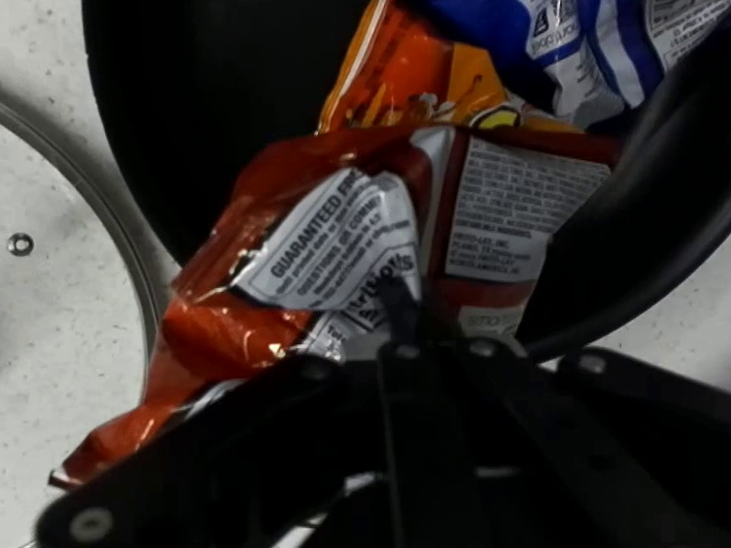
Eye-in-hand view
Query: Not the pixel distance, the real one: how far is the surface at <248, 542> from the surface at <545, 26>? No need to be exact.
Result: ~23 centimeters
Query: How far into the scene is the surface at <79, 517>, counting from the camera? No need to be exact.
Result: ~8 centimeters
Query: In terms of distance from the camera, does the surface at <60, 413> exceed the surface at <192, 528>? (Y/N)
Result: Y
Query: How far does the camera sit from the surface at <703, 340>? No need to be exact.
Result: ~40 centimeters
